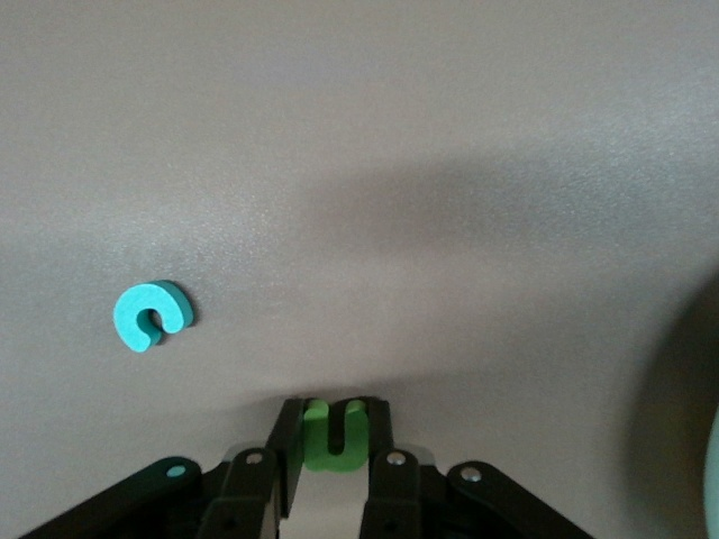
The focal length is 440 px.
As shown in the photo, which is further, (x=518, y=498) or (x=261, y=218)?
(x=261, y=218)

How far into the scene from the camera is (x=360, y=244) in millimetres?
153

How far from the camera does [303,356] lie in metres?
0.16

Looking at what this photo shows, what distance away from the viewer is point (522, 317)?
0.510ft

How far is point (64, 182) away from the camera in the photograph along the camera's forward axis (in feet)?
0.50

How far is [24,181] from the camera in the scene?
0.503 feet

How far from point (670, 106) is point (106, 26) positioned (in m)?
0.19

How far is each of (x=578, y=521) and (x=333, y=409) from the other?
103 mm

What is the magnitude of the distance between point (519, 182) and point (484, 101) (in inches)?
1.18

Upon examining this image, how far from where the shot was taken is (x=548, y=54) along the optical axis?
0.14 metres

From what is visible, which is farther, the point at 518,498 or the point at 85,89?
the point at 85,89

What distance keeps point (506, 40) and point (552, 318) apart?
97 mm

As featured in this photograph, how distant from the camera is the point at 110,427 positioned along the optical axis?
0.16 m

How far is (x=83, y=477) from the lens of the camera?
0.17 m

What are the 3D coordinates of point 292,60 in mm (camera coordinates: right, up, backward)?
(-24, 73, -147)

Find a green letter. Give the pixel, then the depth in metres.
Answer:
[335, 462], 0.147 metres

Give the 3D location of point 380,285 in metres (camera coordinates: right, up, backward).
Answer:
(0.006, -0.004, -0.155)

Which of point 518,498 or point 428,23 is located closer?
point 518,498
